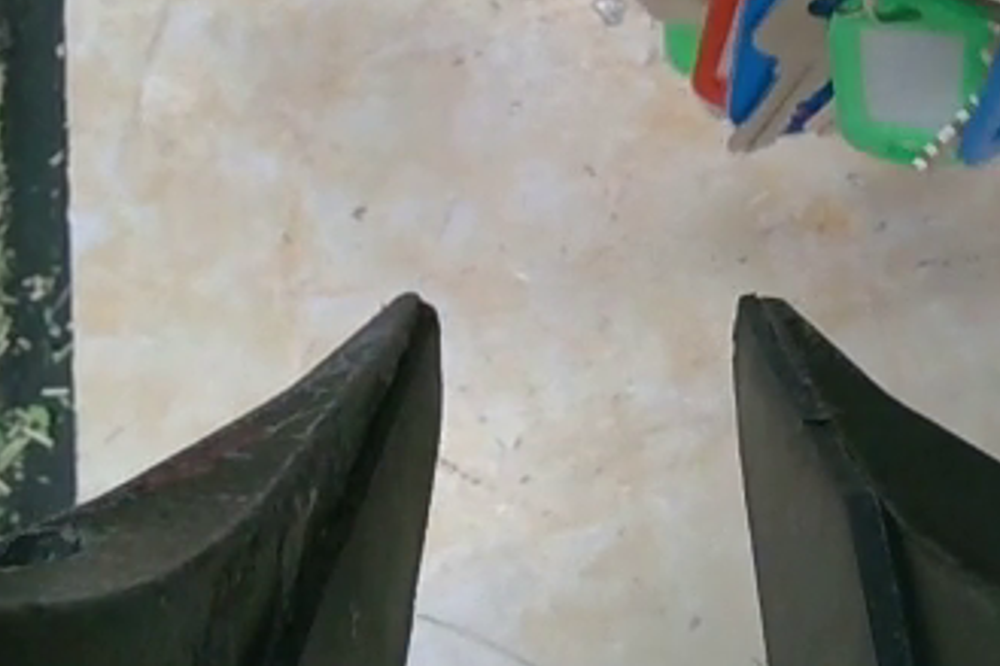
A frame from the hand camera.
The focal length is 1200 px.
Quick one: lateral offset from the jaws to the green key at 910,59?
5 cm right
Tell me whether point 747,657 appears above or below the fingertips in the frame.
below
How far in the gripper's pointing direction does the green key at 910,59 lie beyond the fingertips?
5 cm
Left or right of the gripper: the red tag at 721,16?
right
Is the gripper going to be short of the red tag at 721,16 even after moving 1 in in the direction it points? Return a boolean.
true
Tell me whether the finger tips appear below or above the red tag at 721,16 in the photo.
below
